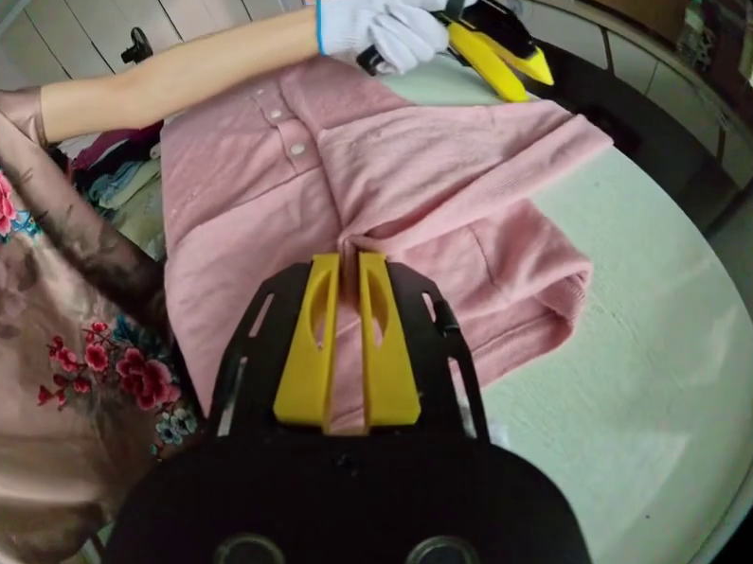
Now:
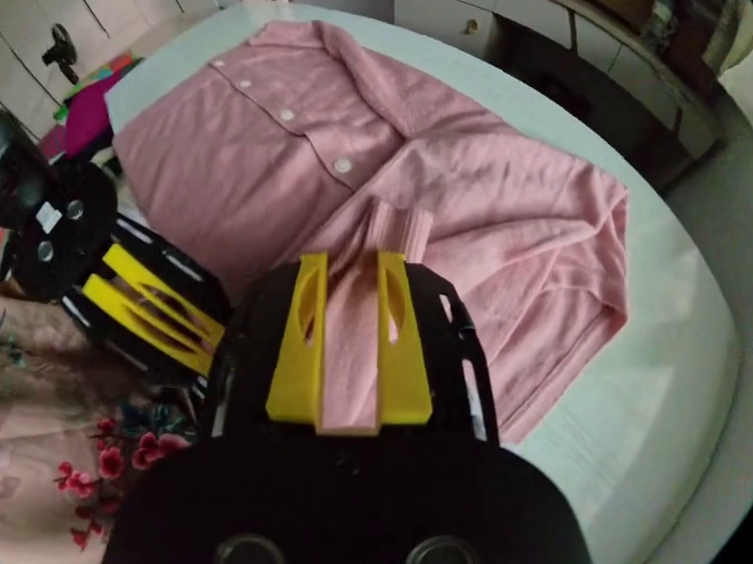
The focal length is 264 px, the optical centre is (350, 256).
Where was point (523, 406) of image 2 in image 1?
hidden
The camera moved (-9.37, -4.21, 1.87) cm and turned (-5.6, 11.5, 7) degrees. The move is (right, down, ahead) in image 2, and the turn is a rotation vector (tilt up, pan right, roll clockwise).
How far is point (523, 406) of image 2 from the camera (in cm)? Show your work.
Match in image 1: hidden, so can't triangulate
Depth ≈ 16.6 cm
